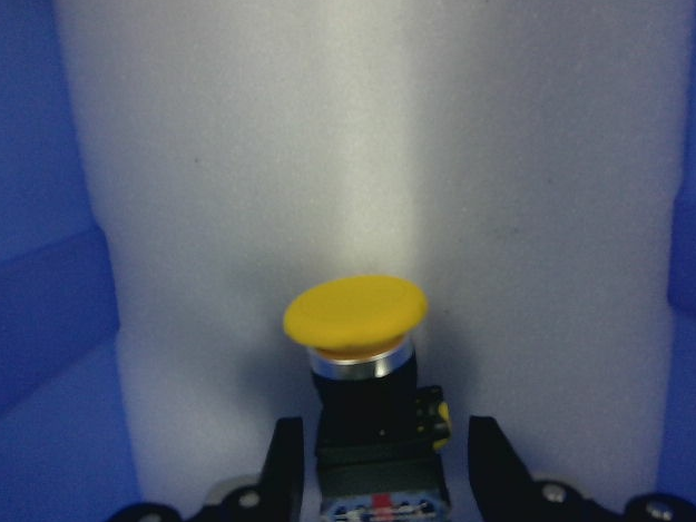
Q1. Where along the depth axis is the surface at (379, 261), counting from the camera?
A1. about 16.0cm

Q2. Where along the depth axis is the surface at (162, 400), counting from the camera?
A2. about 17.3cm

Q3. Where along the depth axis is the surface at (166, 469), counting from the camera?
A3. about 17.9cm

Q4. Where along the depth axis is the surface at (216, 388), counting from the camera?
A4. about 17.1cm

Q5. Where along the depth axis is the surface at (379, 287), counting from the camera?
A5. about 15.1cm

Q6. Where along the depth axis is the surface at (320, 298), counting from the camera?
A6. about 14.9cm

